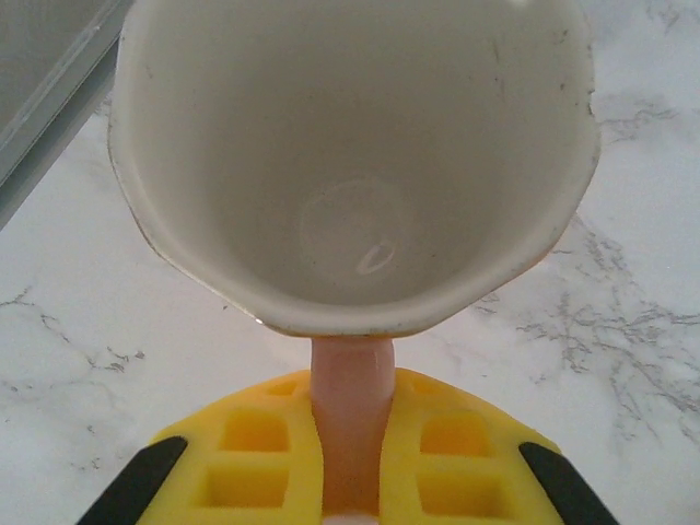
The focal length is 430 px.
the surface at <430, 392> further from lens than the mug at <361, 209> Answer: no
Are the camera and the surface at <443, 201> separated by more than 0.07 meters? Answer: yes
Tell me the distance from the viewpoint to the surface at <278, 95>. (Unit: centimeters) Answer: 10.5 centimeters
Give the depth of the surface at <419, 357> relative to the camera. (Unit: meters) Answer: 0.192 meters
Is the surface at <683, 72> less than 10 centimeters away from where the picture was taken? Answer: no
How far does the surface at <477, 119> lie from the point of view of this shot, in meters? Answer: 0.096 meters
